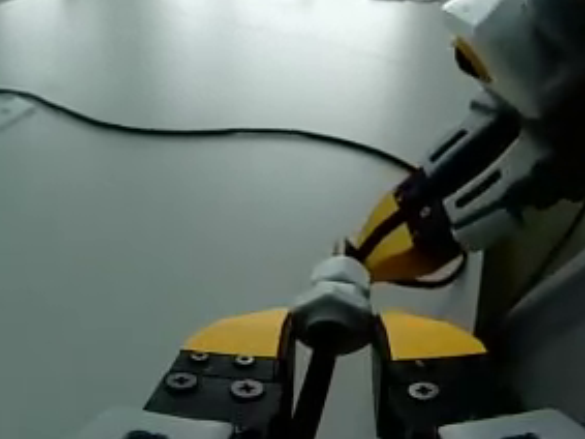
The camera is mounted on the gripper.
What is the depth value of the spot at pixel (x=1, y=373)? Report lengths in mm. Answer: 255 mm or so.
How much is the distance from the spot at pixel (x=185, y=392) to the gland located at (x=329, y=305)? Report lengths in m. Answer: roughly 0.05 m
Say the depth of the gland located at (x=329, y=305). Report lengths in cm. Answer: 12 cm from the camera.
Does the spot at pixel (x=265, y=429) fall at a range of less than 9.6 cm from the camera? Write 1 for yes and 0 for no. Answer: 1
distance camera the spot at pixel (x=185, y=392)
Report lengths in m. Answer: About 0.08 m.
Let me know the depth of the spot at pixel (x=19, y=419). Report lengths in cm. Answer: The depth is 23 cm.
